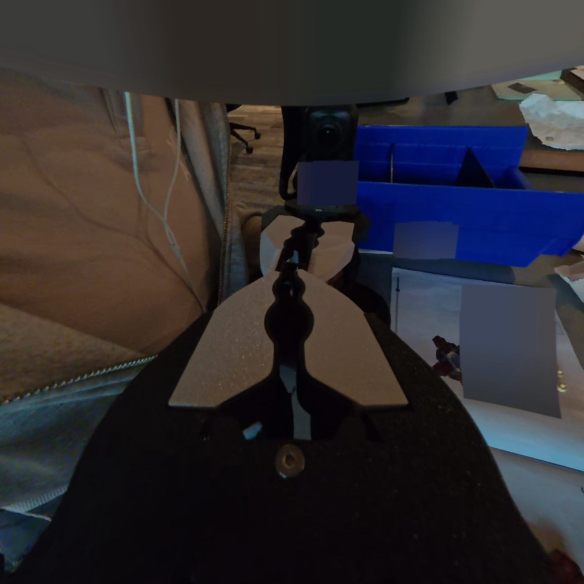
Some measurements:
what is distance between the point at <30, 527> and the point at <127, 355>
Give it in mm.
209 millimeters
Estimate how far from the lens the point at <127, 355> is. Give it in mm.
134 millimeters
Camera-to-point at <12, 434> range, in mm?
106 millimeters
